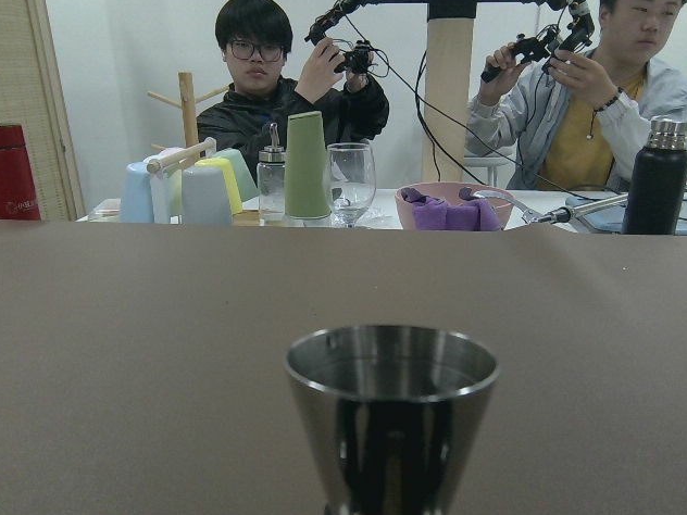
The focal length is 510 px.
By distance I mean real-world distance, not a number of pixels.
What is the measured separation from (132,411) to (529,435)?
23.3 centimetres

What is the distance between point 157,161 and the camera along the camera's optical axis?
0.699 m

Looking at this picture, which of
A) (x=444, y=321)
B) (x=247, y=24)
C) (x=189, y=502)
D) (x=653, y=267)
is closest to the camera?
(x=189, y=502)

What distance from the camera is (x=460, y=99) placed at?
113.9 cm

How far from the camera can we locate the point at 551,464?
0.262 meters

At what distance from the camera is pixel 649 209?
72.9cm

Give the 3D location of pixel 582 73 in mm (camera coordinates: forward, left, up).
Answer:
(1120, -528, 408)

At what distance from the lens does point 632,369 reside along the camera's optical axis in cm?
34.3

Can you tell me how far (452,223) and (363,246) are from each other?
218mm

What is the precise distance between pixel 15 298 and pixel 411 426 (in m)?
0.447

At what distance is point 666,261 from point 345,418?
1.718 ft

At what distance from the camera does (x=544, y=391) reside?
32.2 cm

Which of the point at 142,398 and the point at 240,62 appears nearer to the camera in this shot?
the point at 142,398

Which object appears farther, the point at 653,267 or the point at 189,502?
the point at 653,267

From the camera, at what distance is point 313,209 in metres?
0.748

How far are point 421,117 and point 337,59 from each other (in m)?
0.268

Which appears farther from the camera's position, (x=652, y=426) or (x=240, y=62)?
(x=240, y=62)

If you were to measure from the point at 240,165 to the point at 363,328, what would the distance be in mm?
701

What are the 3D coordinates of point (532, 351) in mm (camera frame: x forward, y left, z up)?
(366, -137, -68)

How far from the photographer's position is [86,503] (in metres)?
0.239

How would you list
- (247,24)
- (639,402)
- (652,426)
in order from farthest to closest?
(247,24) → (639,402) → (652,426)

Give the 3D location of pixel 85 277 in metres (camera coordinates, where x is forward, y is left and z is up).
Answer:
(0.499, 0.255, -0.020)

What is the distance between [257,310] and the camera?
429 mm
